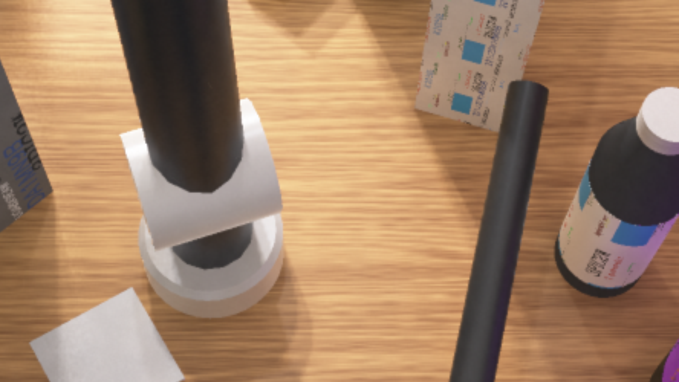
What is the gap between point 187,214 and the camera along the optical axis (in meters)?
0.607

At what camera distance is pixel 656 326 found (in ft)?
2.339

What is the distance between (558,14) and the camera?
2.647 ft

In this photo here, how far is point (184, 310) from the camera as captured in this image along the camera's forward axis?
0.702 meters

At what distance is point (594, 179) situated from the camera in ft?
2.066

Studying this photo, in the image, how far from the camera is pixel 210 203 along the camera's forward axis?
60.8cm

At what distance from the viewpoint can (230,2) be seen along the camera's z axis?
804 mm

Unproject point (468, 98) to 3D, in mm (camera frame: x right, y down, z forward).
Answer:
(78, -56, 742)

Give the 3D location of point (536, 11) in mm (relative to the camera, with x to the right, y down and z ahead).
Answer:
(103, -94, 645)

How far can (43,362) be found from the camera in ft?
2.276

